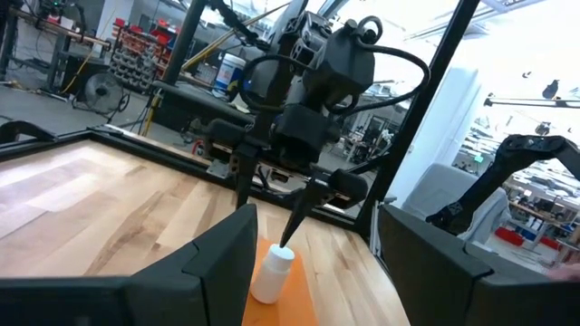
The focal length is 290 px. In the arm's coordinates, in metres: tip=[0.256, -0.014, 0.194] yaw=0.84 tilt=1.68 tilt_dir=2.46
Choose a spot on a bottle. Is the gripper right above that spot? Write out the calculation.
Bottle: at (266, 286)
Where the gripper would land: below the picture
Gap right in the picture ~ 0.038 m
Gap up in the picture ~ 0.244 m
Picture right, in the arm's axes = (cos(yaw), sin(yaw)) = (cos(0.84), sin(0.84)) = (0.667, 0.745)
Picture up, in the arm's axes = (-sin(yaw), cos(yaw)) = (-0.745, 0.667)
Move = gap right * picture right + gap up * picture up = 0.038 * (0.667, 0.745) + 0.244 * (-0.745, 0.667) = (-0.156, 0.191) m
Goal = tip + move = (0.256, -0.014) + (-0.156, 0.191) = (0.100, 0.177) m
Length of the move = sqrt((-0.156)**2 + 0.191**2) = 0.247 m
Lined up (within 0.02 m)? 0.247 >= 0.02, so no
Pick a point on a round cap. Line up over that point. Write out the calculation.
Round cap: at (278, 259)
Where the gripper would land: below the picture
Gap right in the picture ~ 0.038 m
Gap up in the picture ~ 0.251 m
Picture right, in the arm's axes = (cos(yaw), sin(yaw)) = (cos(0.84), sin(0.84)) = (0.667, 0.745)
Picture up, in the arm's axes = (-sin(yaw), cos(yaw)) = (-0.745, 0.667)
Move = gap right * picture right + gap up * picture up = 0.038 * (0.667, 0.745) + 0.251 * (-0.745, 0.667) = (-0.162, 0.196) m
Goal = tip + move = (0.256, -0.014) + (-0.162, 0.196) = (0.094, 0.182) m
Length of the move = sqrt((-0.162)**2 + 0.196**2) = 0.254 m
Lined up before moving (within 0.02 m)? 0.254 >= 0.02, so no
